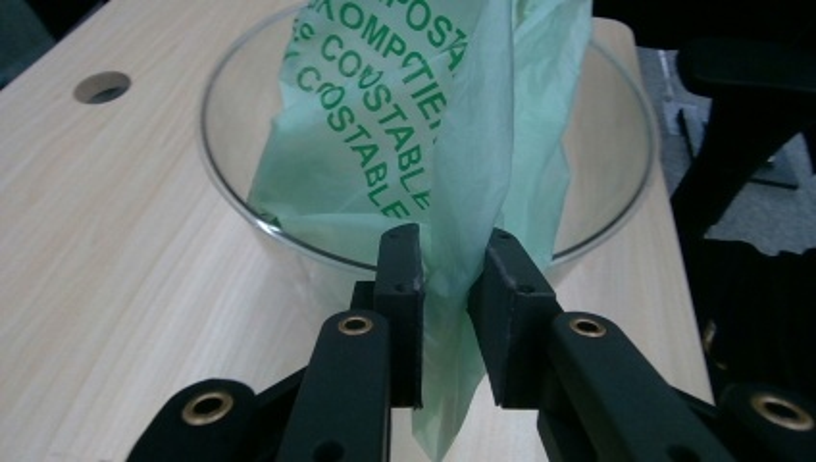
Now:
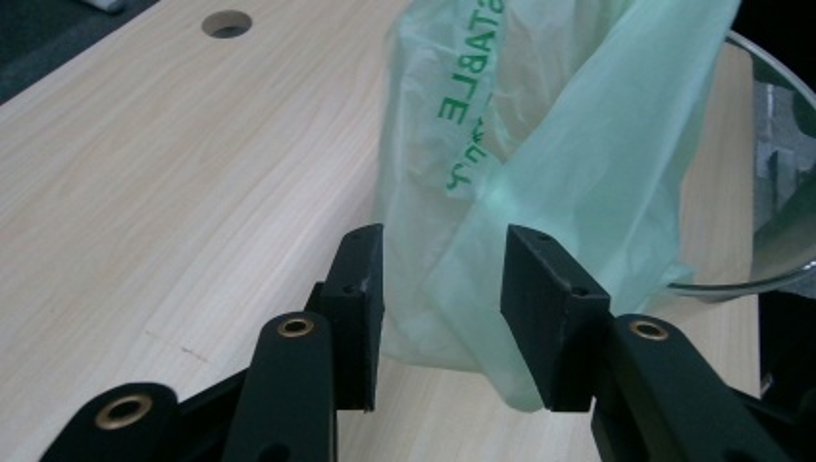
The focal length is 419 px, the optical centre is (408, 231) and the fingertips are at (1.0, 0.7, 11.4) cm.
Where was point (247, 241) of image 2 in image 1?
[159, 319]
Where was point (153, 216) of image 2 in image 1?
[44, 315]
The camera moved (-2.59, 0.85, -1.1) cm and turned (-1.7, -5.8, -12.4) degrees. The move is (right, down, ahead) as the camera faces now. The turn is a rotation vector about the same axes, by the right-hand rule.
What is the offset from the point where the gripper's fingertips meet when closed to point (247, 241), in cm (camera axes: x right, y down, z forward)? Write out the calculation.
Same point in image 1: (159, 319)
Lens distortion: small
Corrected for the turn = (159, 319) rotated by (1.7, 5.8, 12.4) degrees = (203, 254)
Parallax in x = 203 - 247 = -44 px
Pixels from centre = 203 - 408 = -205 px
Depth = (focal length · move right - pixels from centre · move ahead) / parallax = (419 · (-2.59) - (-205) · (-1.1)) / (-44) = (-1085.21 - 225.5) / (-44) = -1310.71 / (-44) = 29.8 cm
Right of the camera = (x - centre x) · depth / focal length = (247 - 408) · 29.8 / 419 = -11.5 cm
Down from the camera = (y - centre y) · depth / focal length = (241 - 231) · 29.8 / 419 = 0.7 cm
Offset = (right, down, depth) - fingertips = (-11.5, 0.7, 29.8) - (1.0, 0.7, 11.4) = (-12.5, 0.0, 18.4) cm
Would closing now pinch that exact spot? no
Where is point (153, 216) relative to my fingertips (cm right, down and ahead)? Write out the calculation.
Same point in image 1: (44, 315)
Lens distortion: small
Corrected for the turn = (44, 315) rotated by (1.7, 5.8, 12.4) degrees = (106, 227)
Parallax in x = 106 - 153 = -47 px
Pixels from centre = 106 - 408 = -302 px
Depth = (focal length · move right - pixels from centre · move ahead) / parallax = (419 · (-2.59) - (-302) · (-1.1)) / (-47) = (-1085.21 - 332.2) / (-47) = -1417.41 / (-47) = 30.2 cm
Right of the camera ≈ -18.6 cm
Down from the camera ≈ -1.1 cm
Offset = (right, down, depth) - fingertips = (-18.6, -1.1, 30.2) - (1.0, 0.7, 11.4) = (-19.6, -1.8, 18.8) cm
Would closing now pinch that exact spot? no
